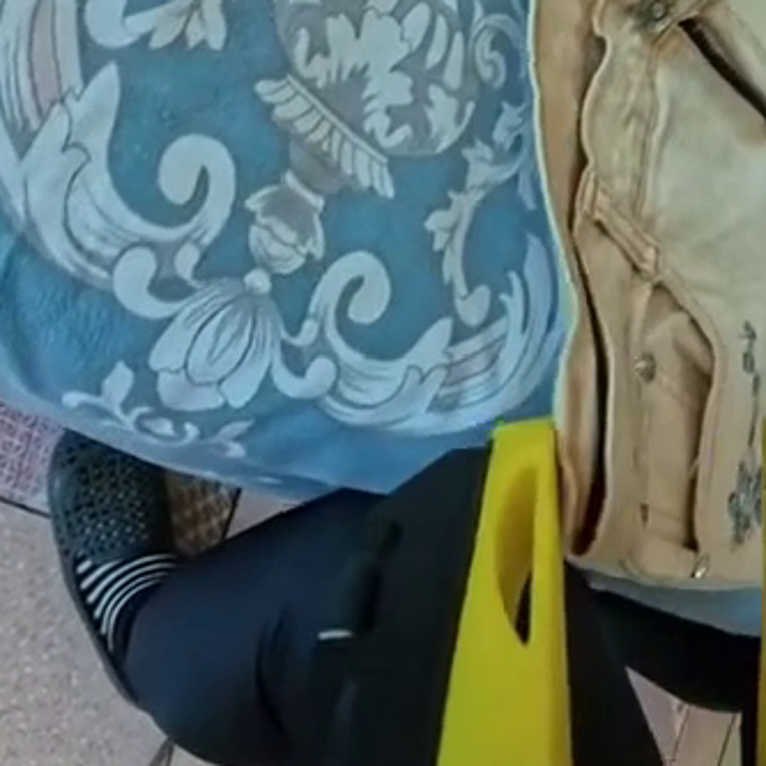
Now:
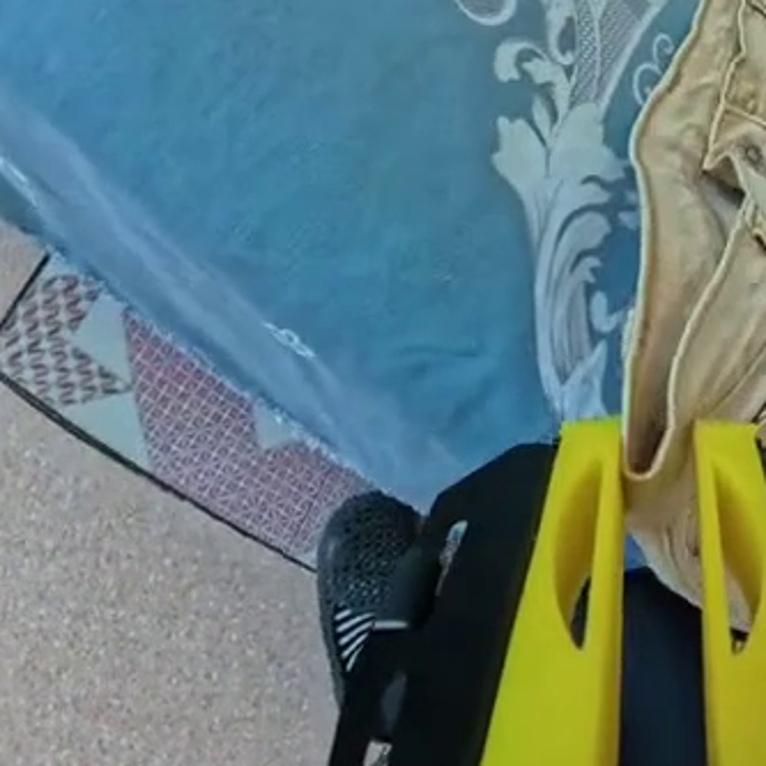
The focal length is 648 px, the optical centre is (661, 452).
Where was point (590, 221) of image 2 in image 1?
out of view
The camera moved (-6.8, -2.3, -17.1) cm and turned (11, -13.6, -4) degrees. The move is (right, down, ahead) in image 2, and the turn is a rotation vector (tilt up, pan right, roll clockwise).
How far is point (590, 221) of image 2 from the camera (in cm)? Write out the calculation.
In image 1: out of view, so can't triangulate
Estimated depth ≈ 31.9 cm
